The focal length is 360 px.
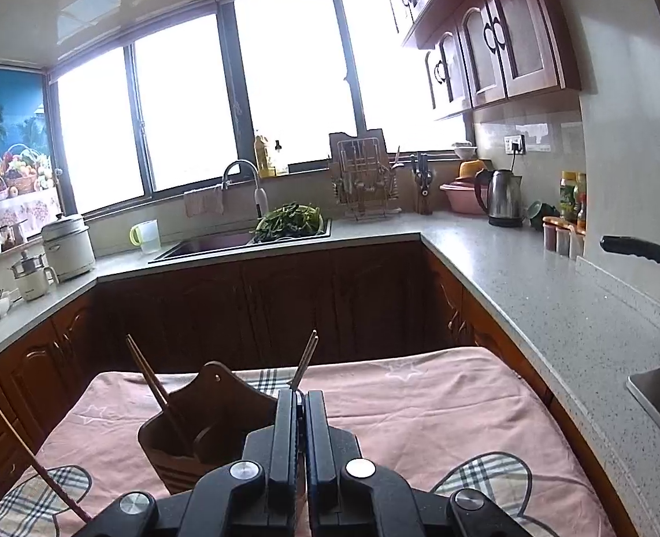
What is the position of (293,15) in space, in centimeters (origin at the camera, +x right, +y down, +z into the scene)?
(-16.9, -152.7, 173.4)

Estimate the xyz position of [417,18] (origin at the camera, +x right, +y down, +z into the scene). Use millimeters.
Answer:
(391, -1058, 1201)

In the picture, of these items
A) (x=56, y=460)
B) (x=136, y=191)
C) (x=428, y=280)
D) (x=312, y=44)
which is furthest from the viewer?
(x=136, y=191)

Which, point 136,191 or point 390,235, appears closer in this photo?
point 390,235

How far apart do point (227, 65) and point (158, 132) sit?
60.4 centimetres

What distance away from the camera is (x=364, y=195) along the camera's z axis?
1657mm

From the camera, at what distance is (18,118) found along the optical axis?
1.451 metres

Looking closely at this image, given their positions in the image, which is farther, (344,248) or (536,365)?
(344,248)

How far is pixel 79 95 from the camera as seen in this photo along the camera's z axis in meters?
1.805

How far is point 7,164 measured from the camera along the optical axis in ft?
4.598

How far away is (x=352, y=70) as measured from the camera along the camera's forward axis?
71.82 inches

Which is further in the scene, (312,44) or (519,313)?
(312,44)

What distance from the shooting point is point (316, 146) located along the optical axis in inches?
76.95

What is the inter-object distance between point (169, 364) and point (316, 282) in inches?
31.87

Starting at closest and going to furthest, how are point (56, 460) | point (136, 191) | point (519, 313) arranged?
point (56, 460)
point (519, 313)
point (136, 191)

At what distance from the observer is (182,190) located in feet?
6.531

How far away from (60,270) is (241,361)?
39.90 inches

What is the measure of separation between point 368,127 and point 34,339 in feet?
6.349

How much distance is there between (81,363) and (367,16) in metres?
2.361

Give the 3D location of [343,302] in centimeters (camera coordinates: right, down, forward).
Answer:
(5.2, 13.6, 141.3)

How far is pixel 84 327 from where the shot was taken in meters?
1.259

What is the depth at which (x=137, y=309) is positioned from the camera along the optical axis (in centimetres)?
143.4

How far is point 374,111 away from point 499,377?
1.760 metres
